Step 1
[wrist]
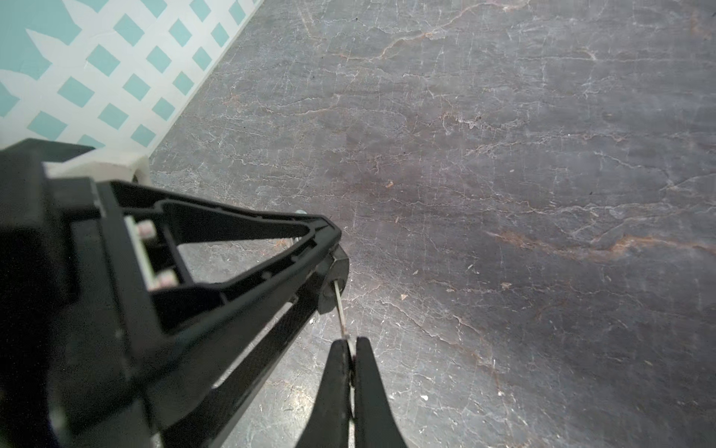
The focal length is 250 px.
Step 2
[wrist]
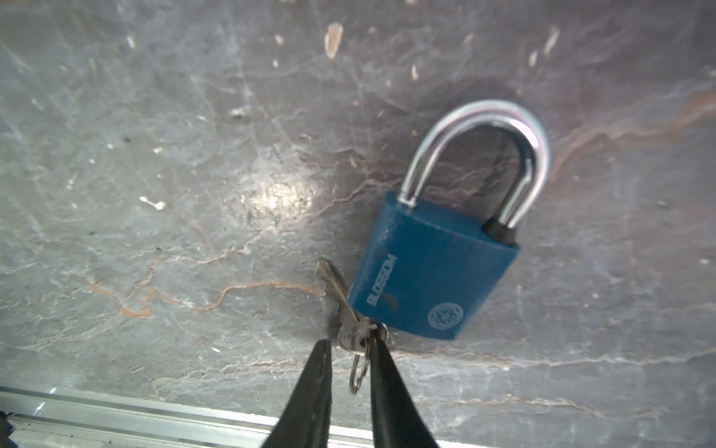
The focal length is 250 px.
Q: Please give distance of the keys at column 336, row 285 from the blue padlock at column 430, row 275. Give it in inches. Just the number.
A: 1.4
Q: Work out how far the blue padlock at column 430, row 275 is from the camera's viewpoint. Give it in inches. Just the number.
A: 2.6
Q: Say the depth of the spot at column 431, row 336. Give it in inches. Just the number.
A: 3.0
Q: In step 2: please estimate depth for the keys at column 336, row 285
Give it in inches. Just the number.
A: 3.5
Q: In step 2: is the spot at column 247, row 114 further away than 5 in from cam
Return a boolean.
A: false
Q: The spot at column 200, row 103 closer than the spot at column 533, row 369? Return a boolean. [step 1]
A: false
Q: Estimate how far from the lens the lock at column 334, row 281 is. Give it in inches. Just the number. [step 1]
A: 4.3
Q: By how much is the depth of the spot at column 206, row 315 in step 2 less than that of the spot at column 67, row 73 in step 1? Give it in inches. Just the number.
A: 10.1
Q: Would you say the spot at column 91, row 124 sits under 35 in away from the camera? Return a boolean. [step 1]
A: true
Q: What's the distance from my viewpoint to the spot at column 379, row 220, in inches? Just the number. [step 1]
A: 10.6
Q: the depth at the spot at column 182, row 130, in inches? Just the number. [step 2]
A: 2.8
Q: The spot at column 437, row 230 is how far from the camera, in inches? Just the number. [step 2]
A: 2.4
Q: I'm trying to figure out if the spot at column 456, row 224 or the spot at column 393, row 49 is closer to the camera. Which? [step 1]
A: spot at column 456, row 224
